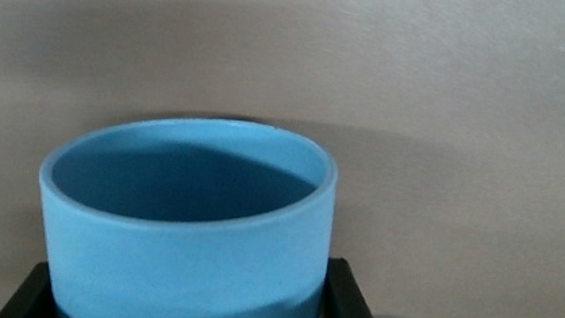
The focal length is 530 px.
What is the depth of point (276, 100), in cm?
18.6
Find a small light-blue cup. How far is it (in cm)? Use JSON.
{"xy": [189, 226], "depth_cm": 11.3}
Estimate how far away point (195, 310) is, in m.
0.117
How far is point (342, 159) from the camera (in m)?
0.189
